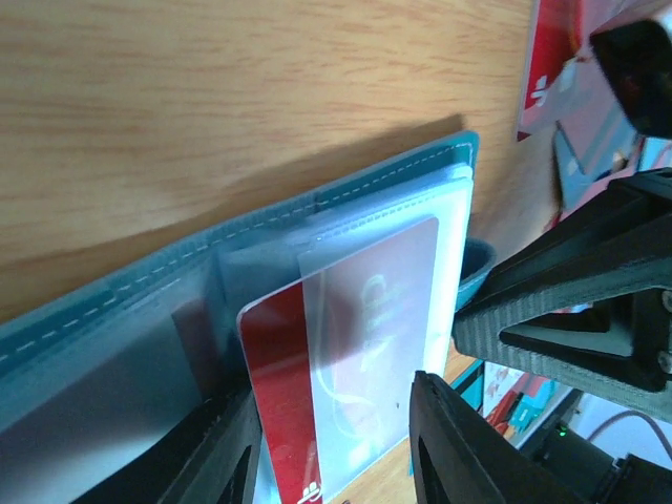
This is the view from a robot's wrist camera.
distance camera the spot at (515, 158)
Use a full sentence.
The depth at the spot at (515, 158) is 14.9 centimeters.
Estimate the camera's range to the spot at (246, 380). Use a full sentence.
The camera is separated from the spot at (246, 380) by 8.9 centimeters.
closer to camera: the spot at (669, 175) or the spot at (117, 53)? Use a full sentence.
Depth-wise, of the spot at (669, 175) and the spot at (117, 53), the nearer is the spot at (117, 53).
What's the distance from my viewpoint to the spot at (152, 223)? Use a full sentence.
From the lens, the spot at (152, 223) is about 6.9 centimeters away.
Based on this photo, what's the distance between the spot at (246, 380) and the spot at (479, 42)? Use a full sentence.
The straight-line distance between the spot at (246, 380) and the spot at (479, 42) is 10.3 centimeters.
